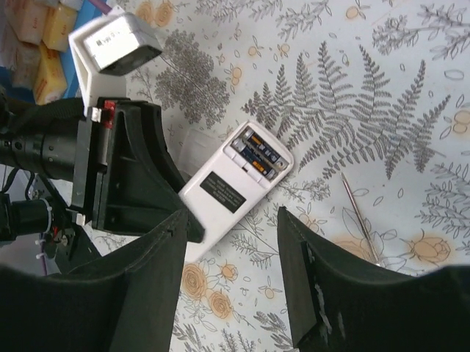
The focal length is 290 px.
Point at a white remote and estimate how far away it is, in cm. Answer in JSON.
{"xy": [235, 183], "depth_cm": 23.3}
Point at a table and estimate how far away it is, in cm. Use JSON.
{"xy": [411, 88], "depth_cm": 18.7}
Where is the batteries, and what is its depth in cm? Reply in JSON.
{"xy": [261, 152], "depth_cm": 22.6}
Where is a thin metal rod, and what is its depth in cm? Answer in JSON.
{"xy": [360, 220], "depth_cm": 20.8}
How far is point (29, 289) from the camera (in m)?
0.040
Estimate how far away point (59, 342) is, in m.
0.047
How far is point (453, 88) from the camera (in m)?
0.174
